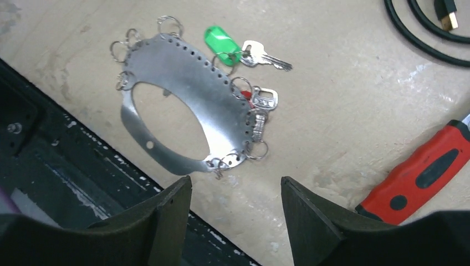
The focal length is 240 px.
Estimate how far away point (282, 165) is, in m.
0.234
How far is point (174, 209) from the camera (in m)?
0.095
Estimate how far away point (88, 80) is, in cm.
28.0
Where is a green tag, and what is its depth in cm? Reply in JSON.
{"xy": [222, 44], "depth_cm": 24.5}
